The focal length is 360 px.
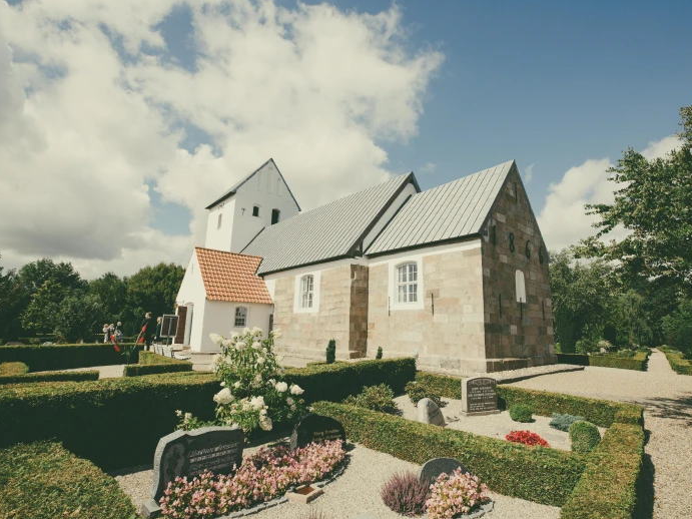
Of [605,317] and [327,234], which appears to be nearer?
[327,234]

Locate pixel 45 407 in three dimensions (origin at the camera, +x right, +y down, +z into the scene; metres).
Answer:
(-4.78, 2.36, 5.83)

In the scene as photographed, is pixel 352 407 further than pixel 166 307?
No

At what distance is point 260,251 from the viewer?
2481cm

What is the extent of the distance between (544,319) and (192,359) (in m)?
16.4

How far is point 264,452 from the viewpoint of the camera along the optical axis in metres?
6.67

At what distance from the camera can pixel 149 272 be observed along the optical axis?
3780 centimetres

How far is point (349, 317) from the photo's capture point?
15979 mm

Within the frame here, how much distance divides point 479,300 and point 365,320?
221 inches

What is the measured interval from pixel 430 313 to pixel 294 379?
22.7ft

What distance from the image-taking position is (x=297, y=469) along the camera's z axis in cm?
607

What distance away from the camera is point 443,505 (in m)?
4.88

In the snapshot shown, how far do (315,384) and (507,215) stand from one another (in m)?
10.9

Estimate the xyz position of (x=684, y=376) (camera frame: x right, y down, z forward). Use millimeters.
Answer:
(16105, 5546, 16470)

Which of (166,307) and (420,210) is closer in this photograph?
(420,210)

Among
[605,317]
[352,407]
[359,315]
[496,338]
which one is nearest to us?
[352,407]

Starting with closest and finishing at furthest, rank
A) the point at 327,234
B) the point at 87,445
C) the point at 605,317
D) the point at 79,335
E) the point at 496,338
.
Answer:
1. the point at 87,445
2. the point at 496,338
3. the point at 327,234
4. the point at 79,335
5. the point at 605,317

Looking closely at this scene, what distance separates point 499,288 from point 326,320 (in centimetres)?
784

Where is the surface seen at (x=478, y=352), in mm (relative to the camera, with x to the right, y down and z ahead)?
(4738, 3310, 12599)

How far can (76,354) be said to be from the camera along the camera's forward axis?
732 inches

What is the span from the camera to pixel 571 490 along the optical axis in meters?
5.10

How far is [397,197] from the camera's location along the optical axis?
62.1 ft

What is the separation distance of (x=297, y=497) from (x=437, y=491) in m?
2.12
